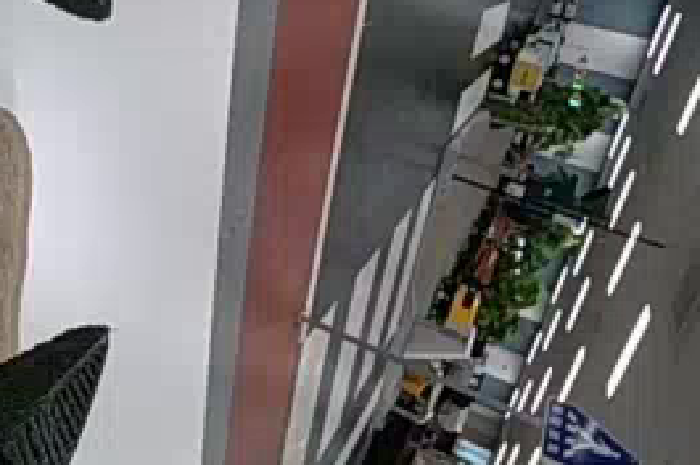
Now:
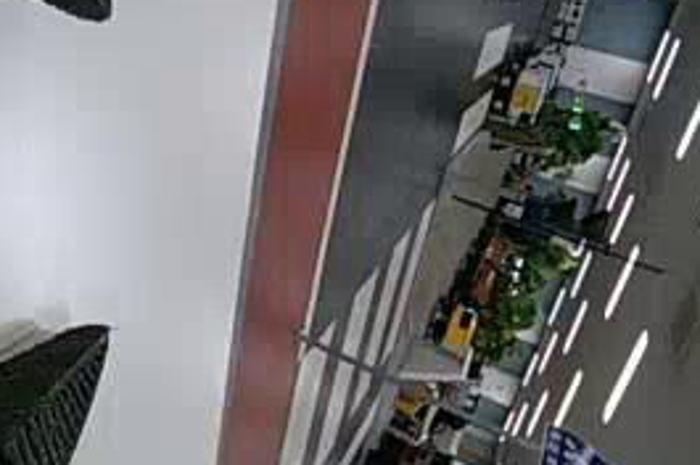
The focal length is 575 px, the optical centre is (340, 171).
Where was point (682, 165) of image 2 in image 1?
[683, 141]
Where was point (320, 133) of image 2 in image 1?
[316, 114]
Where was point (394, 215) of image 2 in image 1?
[394, 194]
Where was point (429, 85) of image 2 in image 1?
[426, 65]
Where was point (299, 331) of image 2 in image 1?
[301, 313]
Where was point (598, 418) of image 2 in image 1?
[601, 394]
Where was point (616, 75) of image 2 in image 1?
[617, 51]
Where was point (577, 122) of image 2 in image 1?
[577, 99]
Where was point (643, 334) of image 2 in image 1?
[644, 310]
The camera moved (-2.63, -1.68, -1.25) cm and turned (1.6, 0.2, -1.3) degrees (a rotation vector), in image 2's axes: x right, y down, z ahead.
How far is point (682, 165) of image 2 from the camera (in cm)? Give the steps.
In image 1: (683, 141)
Lens distortion: small
With the camera's turn undone = (683, 141) rotated by (-1.6, -0.2, 1.3) degrees = (680, 165)
Parallax in x = 680 - 682 = -2 px, too small to triangulate
Depth by eye ≈ 757.6 cm
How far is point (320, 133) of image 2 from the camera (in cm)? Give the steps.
In image 1: (316, 114)
Lens distortion: small
With the camera's turn undone = (316, 114) rotated by (-1.6, -0.2, 1.3) degrees = (315, 130)
Parallax in x = 315 - 320 = -5 px, too small to triangulate
Depth by eye ≈ 306.3 cm
